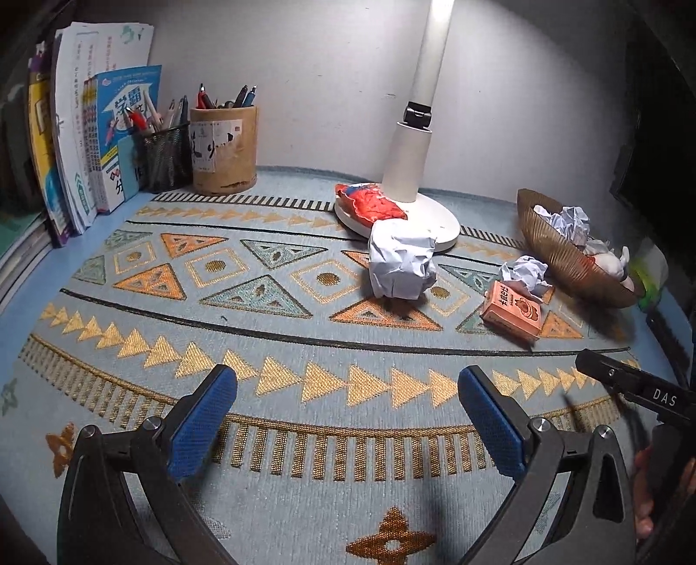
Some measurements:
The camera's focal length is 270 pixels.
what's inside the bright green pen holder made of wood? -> the wooden-looking pen holder is tan rather than green, and it has pens in it.
The spot at pixel [152, 407] is how far from the camera? I need it in mm. -> 115
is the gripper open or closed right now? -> it's open
Which is closer to the camera if you compare the patterned mat at [270, 330] and the lamp at [409, 174]? -> patterned mat
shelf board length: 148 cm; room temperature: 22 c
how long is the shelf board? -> the shelf board is 148 cm long.
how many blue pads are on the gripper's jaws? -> there are two blue pads, one on each jaw.
